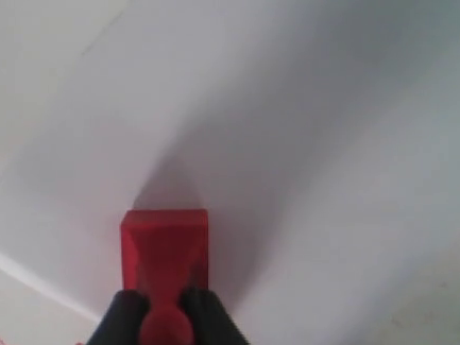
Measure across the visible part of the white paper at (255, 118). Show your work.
Real size ≈ 9.6 cm
Opposite edges: (115, 21), (441, 247)
Size in the image = √((441 − 115)² + (247 − 21)²) = 397 px
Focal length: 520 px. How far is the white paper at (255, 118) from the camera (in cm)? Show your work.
Depth = focal length × real size ÷ size in the image = 520 × 9.6 ÷ 397 = 12.6 cm
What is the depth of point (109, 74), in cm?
12.6
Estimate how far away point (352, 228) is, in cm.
13.0
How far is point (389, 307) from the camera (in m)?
0.133
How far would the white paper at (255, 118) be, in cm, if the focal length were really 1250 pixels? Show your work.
Depth = focal length × real size ÷ size in the image = 1250 × 9.6 ÷ 397 = 30.2 cm
